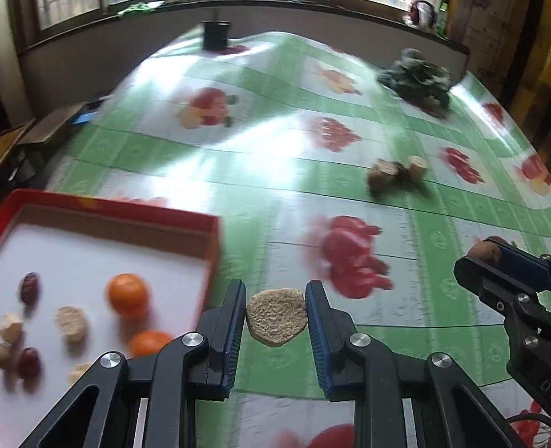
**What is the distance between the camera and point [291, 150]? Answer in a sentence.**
The camera is separated from point [291, 150] by 33.0 centimeters.

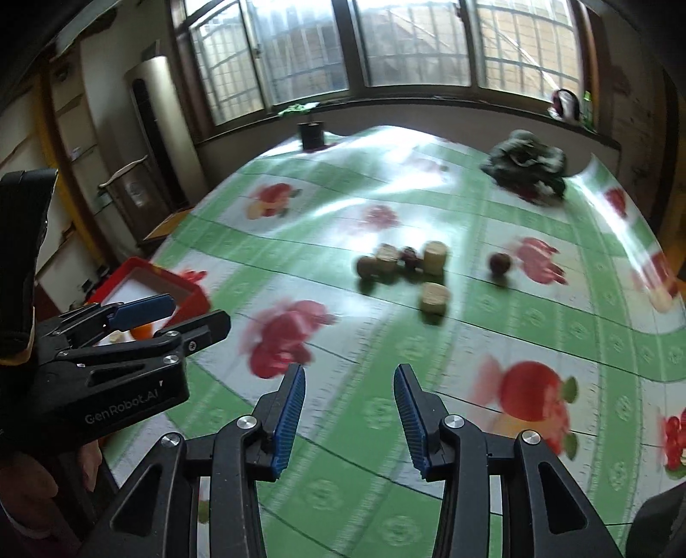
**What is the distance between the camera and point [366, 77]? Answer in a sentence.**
The camera is separated from point [366, 77] by 104.4 centimeters.

